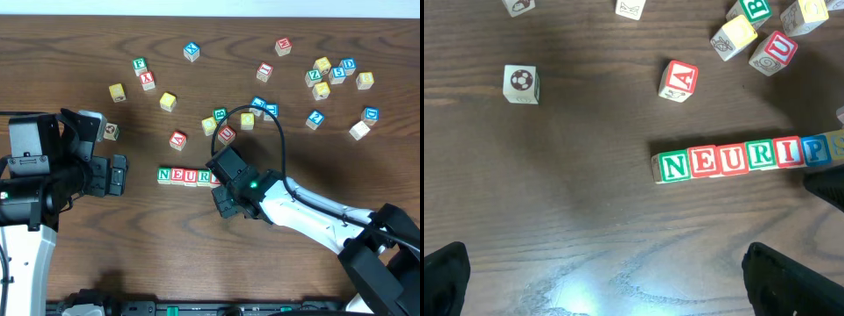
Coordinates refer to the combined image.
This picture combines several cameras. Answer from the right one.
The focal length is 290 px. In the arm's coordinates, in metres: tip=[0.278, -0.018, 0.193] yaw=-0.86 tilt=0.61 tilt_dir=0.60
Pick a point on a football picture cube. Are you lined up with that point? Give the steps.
Football picture cube: pixel (521, 83)
Spot straight below the gripper: (587, 220)
Offset right in the image ≈ -0.066 m
Offset up in the image ≈ 0.130 m
Image right, in the arm's axes = (cos(yaw), sin(yaw)) = (cos(-0.86), sin(-0.86)) = (0.652, -0.758)
Image up, in the arm's axes = (-sin(yaw), cos(yaw)) = (0.758, 0.652)
Move = offset right × image right + offset up × image up = -0.066 × (0.652, -0.758) + 0.130 × (0.758, 0.652) = (0.056, 0.135) m
New position = tip + move = (0.278, -0.018) + (0.056, 0.135) = (0.334, 0.117) m
Length of the move = √(0.056² + 0.135²) = 0.146 m
Lined up (within 0.02 m)? 0.146 ≥ 0.02, so no
